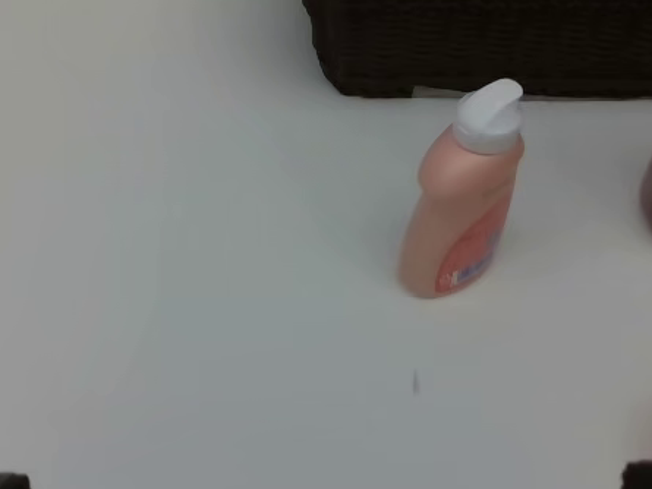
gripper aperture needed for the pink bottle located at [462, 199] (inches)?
1.9
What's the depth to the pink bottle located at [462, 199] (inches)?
16.1
